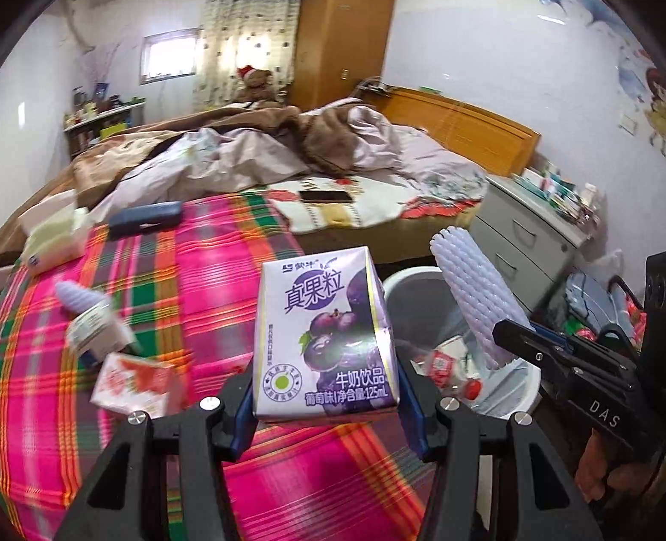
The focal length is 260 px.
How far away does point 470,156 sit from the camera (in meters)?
1.124

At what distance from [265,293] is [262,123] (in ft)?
2.855

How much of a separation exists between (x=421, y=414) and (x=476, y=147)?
1403mm

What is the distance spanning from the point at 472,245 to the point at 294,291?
5.70 inches

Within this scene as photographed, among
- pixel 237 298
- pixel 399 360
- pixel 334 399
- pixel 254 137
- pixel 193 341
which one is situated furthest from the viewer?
pixel 254 137

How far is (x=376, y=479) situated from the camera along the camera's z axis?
0.153 m

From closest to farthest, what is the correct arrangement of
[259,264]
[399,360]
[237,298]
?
1. [399,360]
2. [237,298]
3. [259,264]

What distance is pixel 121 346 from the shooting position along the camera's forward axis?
0.180 m

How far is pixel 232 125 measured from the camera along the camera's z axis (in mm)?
735

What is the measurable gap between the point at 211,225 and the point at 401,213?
57.3 centimetres

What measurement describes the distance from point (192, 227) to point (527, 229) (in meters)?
0.893

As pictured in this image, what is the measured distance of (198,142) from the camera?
61.9 cm

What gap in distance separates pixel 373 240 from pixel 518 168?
828mm

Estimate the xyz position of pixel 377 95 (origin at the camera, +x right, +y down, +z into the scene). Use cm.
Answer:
(33.2, -131.5, 162.9)

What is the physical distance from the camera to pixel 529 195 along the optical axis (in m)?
0.714

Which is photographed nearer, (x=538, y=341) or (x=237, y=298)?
(x=538, y=341)

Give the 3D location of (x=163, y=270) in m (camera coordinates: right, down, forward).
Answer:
(-0.218, -0.002, 0.289)

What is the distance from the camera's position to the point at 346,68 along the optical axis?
160.1 cm

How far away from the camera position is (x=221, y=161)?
660mm

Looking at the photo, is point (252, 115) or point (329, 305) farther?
point (252, 115)

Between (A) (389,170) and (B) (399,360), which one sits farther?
(A) (389,170)

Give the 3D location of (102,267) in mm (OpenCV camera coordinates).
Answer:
(-335, -11, 273)

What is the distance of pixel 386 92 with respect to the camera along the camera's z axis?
1.559m
